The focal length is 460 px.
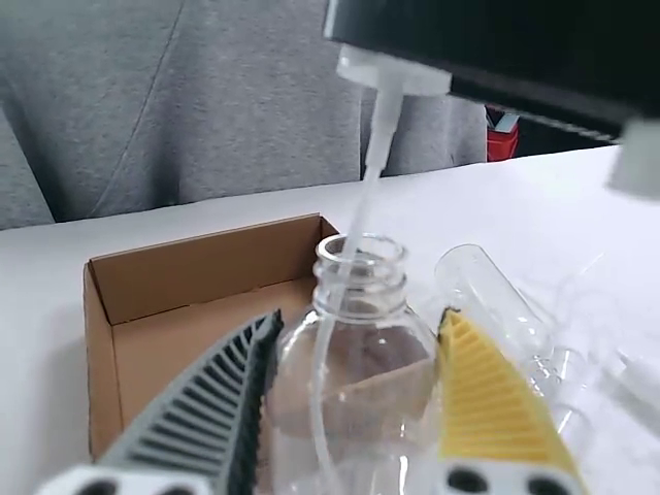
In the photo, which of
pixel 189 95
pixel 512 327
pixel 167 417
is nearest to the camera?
pixel 167 417

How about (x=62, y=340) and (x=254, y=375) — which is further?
(x=62, y=340)

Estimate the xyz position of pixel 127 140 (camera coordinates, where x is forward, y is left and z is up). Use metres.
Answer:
(0.484, 0.212, 0.112)

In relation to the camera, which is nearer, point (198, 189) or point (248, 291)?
point (248, 291)

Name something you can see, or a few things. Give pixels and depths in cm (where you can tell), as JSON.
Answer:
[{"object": "clear bottle", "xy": [356, 360]}, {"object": "cardboard box", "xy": [206, 269], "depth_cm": 38.2}]

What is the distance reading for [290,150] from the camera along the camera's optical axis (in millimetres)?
534

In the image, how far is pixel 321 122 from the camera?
0.525 metres

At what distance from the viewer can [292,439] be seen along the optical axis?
11.1 cm

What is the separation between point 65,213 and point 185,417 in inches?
20.70

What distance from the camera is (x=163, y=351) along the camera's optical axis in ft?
1.175

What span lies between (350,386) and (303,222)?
0.298 metres

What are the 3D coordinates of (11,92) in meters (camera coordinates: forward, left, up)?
(0.436, 0.300, 0.147)

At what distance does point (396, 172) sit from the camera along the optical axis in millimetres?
637

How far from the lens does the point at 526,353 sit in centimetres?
34.6

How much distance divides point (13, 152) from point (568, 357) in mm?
528

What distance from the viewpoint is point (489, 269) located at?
0.432 meters

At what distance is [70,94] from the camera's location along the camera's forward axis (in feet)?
1.475
